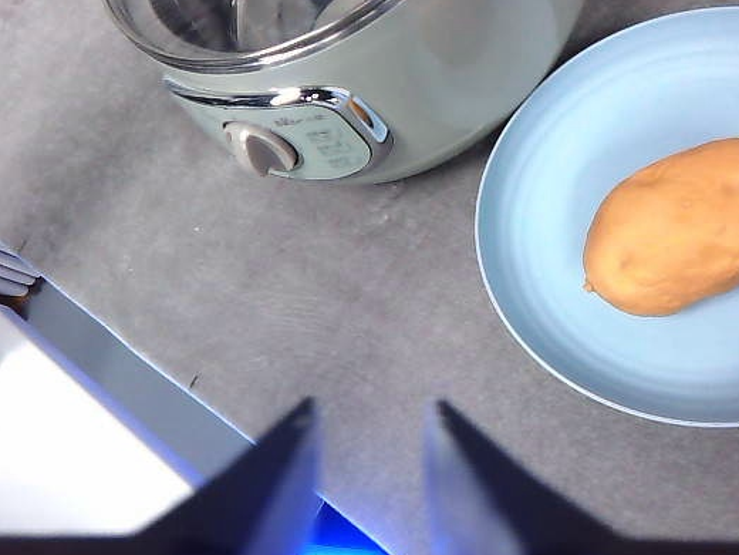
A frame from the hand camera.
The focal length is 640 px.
### Could you check which is nearer to the camera, point x=286, y=326 or point x=111, y=178?
Point x=286, y=326

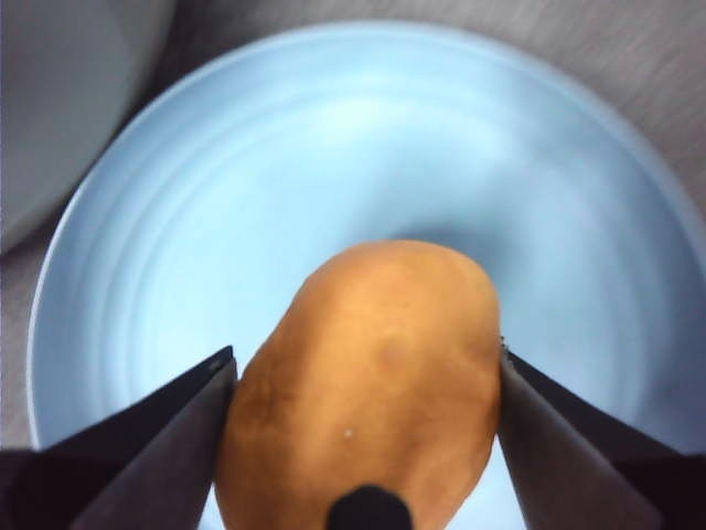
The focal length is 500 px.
### Could you check which is nearer to the camera, point x=603, y=53 or point x=482, y=309?
Point x=482, y=309

